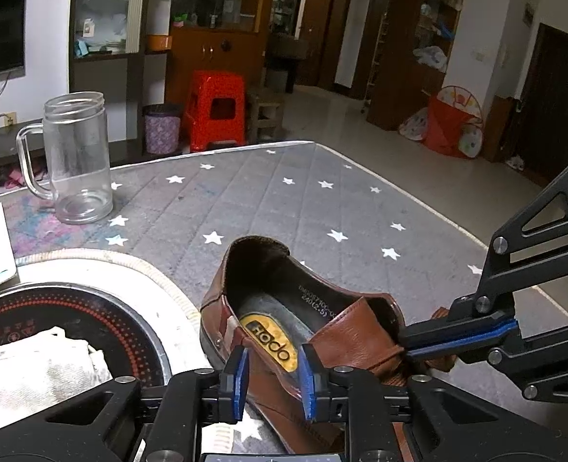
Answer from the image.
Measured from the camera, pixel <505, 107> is 133in away.
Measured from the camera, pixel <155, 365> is 10in away.
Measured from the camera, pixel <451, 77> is 137in away.
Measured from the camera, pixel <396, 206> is 21in away.
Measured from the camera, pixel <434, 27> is 128in away.
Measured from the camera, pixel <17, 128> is 65in away.
